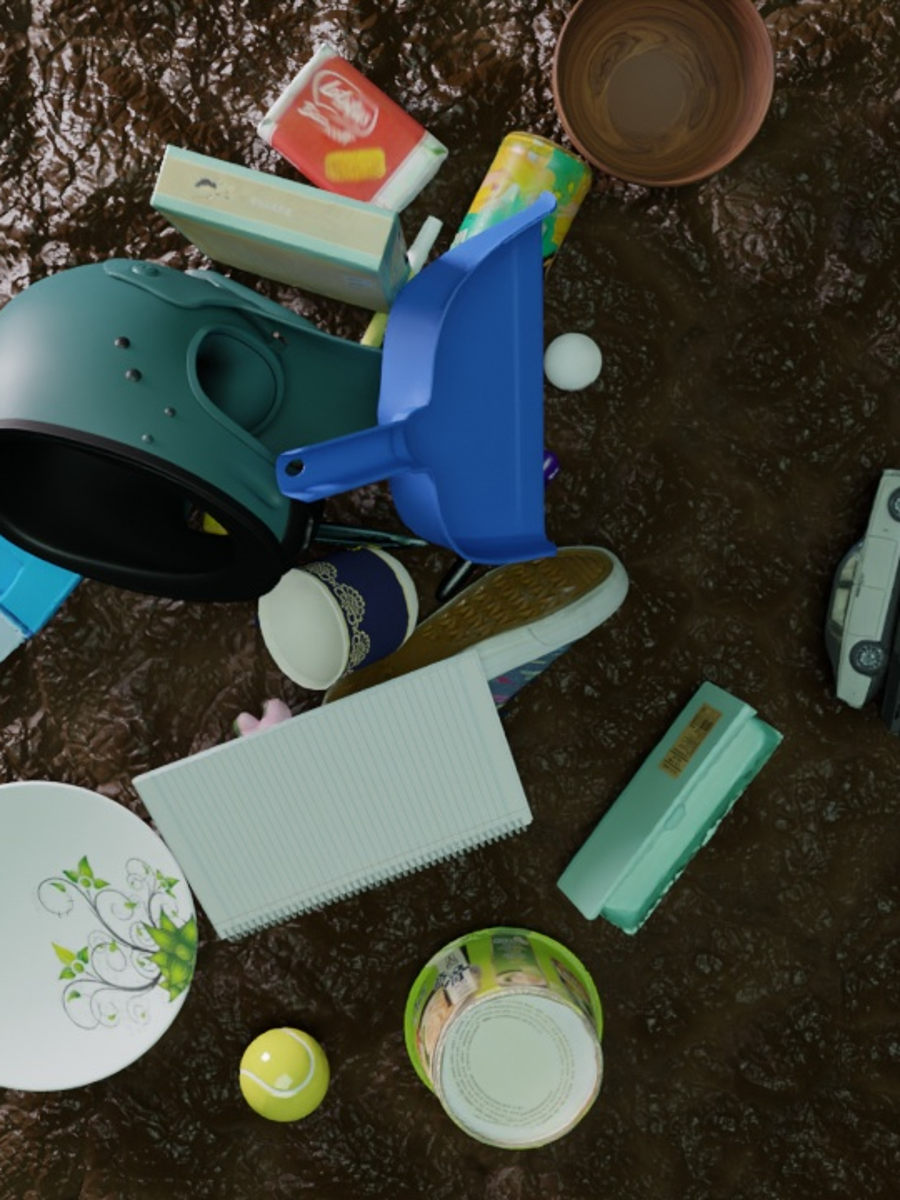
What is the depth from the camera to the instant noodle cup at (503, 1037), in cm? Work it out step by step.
Edges: (506, 927), (506, 1149)
Physical size across the view ~ 15.9 cm
Size in pixels = 1149 - 927 = 222 px
Focal length ~ 1530 px
Depth = focal length * physical size / size in pixels = 1530 * 15.9 / 222 = 109.6 cm
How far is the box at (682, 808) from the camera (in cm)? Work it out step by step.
Edges: (747, 705), (588, 920)
Physical size across the view ~ 18.9 cm
Size in pixels = sqrt((747 - 588)**2 + (920 - 705)**2) = 267 px
Depth = focal length * physical size / size in pixels = 1530 * 18.9 / 267 = 108.3 cm
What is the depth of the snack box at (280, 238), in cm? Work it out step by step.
Edges: (152, 192), (409, 272)
Physical size across the view ~ 17.2 cm
Size in pixels = sqrt((409 - 152)**2 + (272 - 192)**2) = 269 px
Depth = focal length * physical size / size in pixels = 1530 * 17.2 / 269 = 97.8 cm
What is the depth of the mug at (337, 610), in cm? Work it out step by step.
Edges: (269, 653), (408, 572)
Physical size across the view ~ 11.3 cm
Size in pixels = sqrt((408 - 269)**2 + (653 - 572)**2) = 161 px
Depth = focal length * physical size / size in pixels = 1530 * 11.3 / 161 = 107.4 cm
